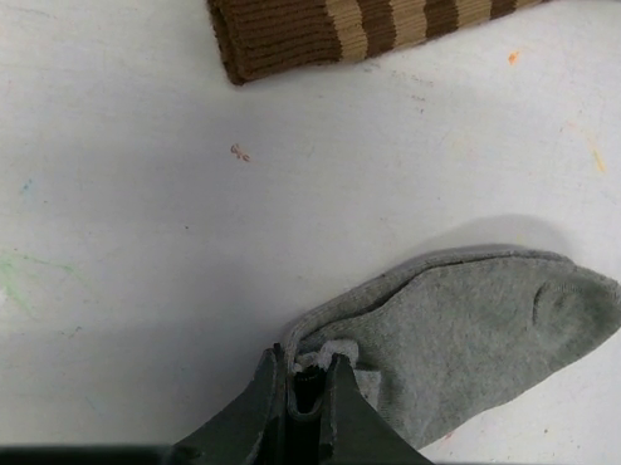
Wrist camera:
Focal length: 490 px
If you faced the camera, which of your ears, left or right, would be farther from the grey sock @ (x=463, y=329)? right
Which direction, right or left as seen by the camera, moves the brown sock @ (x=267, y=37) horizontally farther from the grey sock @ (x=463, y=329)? left
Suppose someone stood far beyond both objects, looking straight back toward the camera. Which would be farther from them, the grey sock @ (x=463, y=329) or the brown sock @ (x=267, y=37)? the brown sock
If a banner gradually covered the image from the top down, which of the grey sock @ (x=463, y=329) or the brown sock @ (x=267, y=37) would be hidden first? the brown sock
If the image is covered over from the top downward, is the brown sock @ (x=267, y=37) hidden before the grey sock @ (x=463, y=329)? yes
